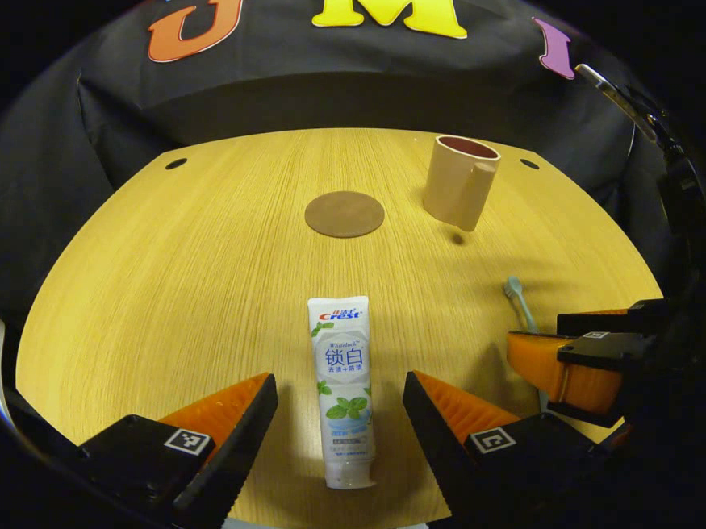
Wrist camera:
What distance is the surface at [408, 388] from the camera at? Roughly 5.2 inches.
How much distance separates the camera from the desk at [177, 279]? Its depth is about 8.2 inches.
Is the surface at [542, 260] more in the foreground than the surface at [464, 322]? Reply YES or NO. NO
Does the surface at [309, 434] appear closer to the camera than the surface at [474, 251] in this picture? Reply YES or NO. YES
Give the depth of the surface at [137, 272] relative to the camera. Roughly 8.3 inches.
